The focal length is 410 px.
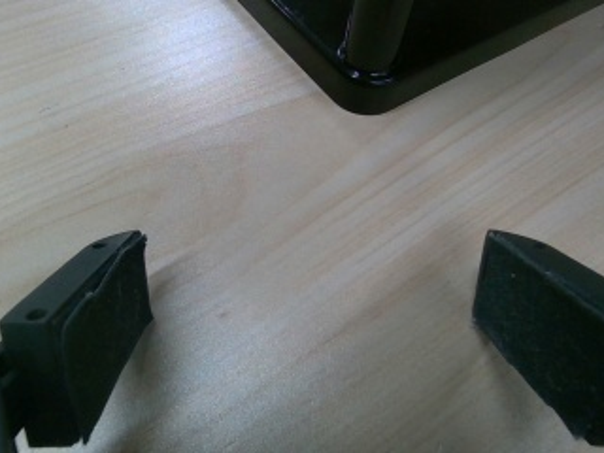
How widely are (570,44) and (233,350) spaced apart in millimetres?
164

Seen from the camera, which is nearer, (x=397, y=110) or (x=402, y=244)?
(x=402, y=244)

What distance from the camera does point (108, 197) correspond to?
0.12 m

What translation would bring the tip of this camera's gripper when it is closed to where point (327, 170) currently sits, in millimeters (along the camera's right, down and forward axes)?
(6, -24, 11)

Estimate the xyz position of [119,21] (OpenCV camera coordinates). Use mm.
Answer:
(-69, -78, 151)

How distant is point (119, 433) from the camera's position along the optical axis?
0.09 m

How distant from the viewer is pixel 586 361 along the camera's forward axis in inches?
2.53

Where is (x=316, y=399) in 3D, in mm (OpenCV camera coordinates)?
(3, 40, 94)

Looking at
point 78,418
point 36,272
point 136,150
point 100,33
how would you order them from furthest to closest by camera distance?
point 100,33
point 136,150
point 36,272
point 78,418

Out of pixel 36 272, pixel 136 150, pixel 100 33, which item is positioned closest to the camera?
pixel 36 272

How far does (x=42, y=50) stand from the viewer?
0.14 meters

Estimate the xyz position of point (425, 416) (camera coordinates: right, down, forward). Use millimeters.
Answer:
(28, 43, 95)

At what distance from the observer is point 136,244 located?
8.5 cm

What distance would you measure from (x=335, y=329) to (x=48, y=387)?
63 millimetres

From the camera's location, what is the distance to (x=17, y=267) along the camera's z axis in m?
0.10

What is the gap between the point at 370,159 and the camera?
0.13 meters

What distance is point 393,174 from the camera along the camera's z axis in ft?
0.41

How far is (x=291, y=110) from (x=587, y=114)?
0.10m

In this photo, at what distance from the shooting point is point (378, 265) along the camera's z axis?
0.11 meters

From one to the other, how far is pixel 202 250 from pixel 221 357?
0.095ft

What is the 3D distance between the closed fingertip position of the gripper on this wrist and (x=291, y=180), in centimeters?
2.3

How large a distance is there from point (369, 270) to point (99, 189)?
3.18 inches

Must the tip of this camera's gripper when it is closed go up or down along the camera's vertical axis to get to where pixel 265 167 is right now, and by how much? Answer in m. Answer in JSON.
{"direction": "up", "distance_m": 0.026}

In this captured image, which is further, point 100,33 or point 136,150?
point 100,33

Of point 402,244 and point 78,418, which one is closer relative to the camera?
point 78,418

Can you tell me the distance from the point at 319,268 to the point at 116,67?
4.01 inches

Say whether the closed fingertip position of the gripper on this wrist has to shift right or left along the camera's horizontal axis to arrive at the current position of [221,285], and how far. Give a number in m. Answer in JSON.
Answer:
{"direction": "left", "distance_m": 0.022}
